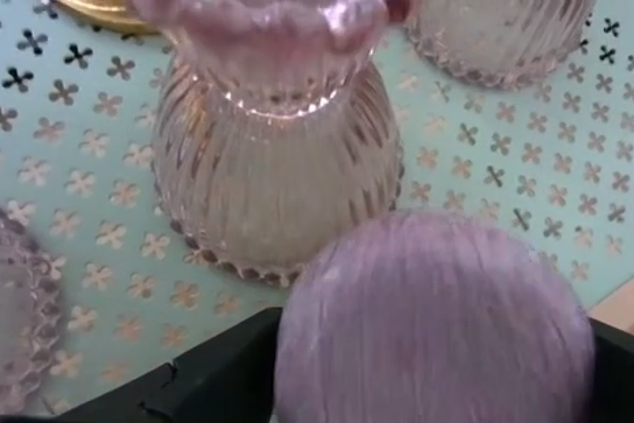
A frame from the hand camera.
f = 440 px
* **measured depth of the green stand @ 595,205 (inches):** 5.7
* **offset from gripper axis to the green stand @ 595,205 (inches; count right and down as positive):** 2.4, -0.8
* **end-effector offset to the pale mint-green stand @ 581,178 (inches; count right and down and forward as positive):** 2.2, -1.1, 1.9
